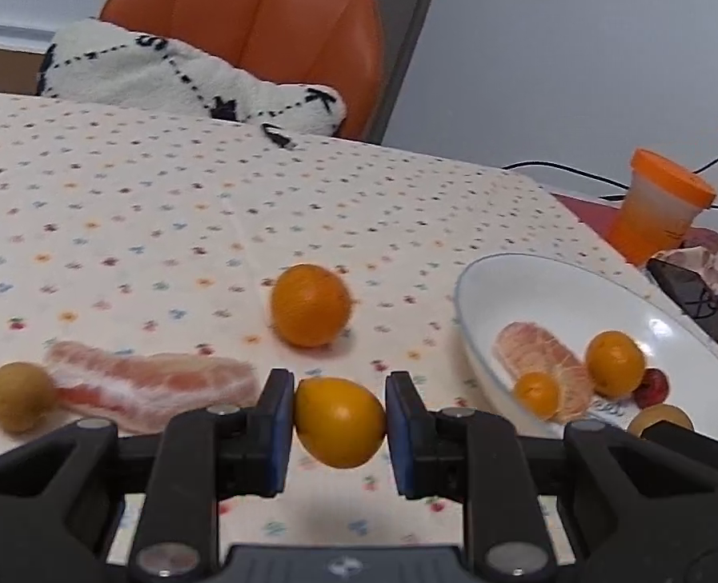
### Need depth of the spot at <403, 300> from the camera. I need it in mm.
Close to 363 mm.

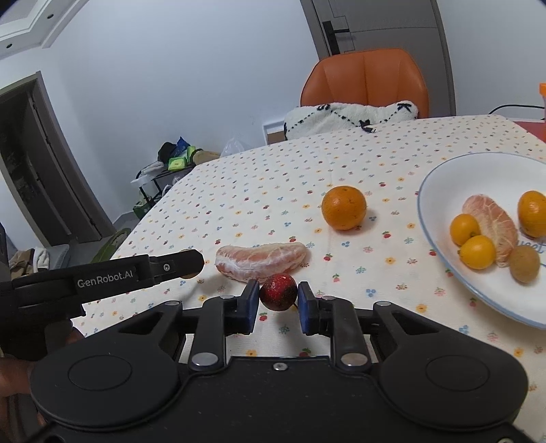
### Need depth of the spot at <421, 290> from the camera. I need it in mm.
Close to 155 mm.

